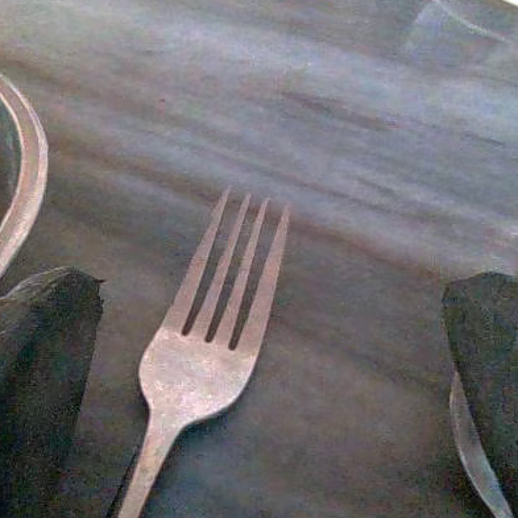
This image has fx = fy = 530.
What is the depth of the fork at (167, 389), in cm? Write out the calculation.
Real span ≈ 1.9 cm
Opposite edges: (139, 376), (217, 413)
Span in pixels = √((217 − 139)² + (413 − 376)²) = 86 px
Distance from the camera = focal length × real span / span in pixels = 530 × 1.9 / 86 = 11.7 cm
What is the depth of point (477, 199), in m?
0.175
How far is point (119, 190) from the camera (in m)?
0.163
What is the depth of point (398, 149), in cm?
19.3
